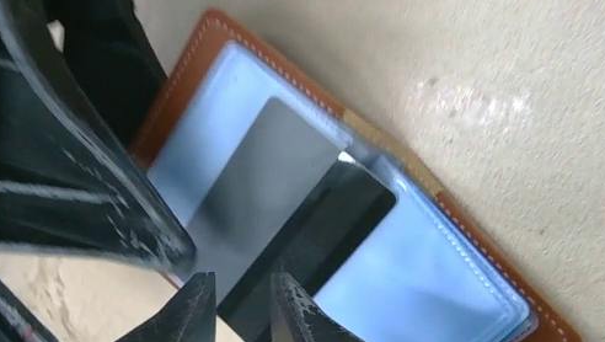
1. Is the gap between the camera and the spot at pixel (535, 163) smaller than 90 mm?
no
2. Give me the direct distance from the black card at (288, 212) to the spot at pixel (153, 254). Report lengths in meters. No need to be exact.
0.05
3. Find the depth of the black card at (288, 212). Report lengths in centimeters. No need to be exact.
19
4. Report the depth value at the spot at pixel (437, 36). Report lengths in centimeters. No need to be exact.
18
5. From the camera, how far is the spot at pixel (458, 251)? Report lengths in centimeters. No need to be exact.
16
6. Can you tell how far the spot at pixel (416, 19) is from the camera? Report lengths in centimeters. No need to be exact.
18
